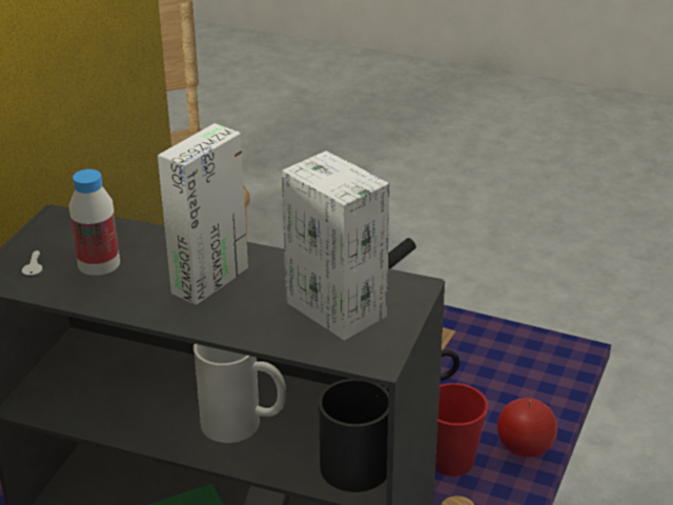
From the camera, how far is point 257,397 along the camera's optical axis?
4.575 ft

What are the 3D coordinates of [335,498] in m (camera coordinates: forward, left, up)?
(1.320, 0.001, -0.269)

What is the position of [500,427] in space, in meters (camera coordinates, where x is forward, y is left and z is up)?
(1.634, -0.222, -0.237)

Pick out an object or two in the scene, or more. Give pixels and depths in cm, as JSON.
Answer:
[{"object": "box", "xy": [335, 243], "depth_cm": 119.6}, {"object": "cup", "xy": [459, 437], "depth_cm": 156.9}, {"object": "key", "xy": [33, 266], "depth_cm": 136.4}, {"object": "mug", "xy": [353, 445], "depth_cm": 129.0}]

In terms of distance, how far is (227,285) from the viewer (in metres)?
1.34

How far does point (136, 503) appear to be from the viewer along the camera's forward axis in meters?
1.57

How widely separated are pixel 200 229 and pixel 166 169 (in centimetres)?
7.7

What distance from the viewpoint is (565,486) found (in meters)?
2.73

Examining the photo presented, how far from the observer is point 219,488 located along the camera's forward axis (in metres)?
1.59

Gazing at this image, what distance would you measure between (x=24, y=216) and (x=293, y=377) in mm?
468

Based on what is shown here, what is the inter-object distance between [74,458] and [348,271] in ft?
2.06

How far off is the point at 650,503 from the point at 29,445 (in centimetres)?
161.1

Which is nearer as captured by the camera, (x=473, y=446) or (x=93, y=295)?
(x=93, y=295)

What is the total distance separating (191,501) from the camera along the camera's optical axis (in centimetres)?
153.9

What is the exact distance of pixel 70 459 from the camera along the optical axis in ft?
5.39

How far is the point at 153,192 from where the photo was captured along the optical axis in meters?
2.00

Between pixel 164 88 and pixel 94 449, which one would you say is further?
pixel 164 88

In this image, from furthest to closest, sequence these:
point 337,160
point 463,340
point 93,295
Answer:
point 463,340 > point 93,295 > point 337,160
